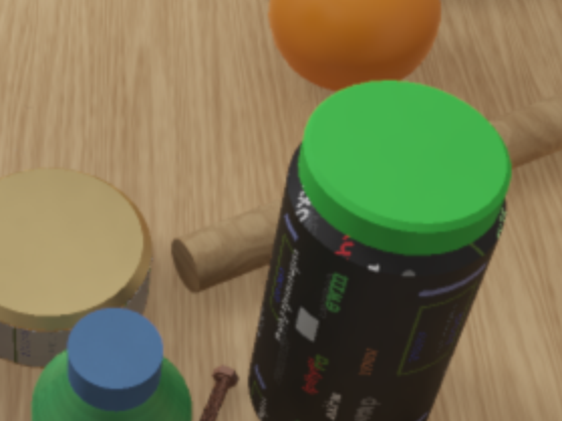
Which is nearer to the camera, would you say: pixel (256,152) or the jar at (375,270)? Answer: The jar at (375,270).
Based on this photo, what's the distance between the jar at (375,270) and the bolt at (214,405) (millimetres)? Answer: 129 mm.
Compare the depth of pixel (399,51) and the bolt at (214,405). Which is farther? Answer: Pixel (399,51).
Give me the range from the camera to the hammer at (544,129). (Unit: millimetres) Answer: 618 mm.
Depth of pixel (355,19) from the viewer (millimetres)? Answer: 595 mm.
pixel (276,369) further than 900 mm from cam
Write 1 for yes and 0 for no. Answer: 0
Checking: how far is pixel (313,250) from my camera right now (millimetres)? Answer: 426 mm.
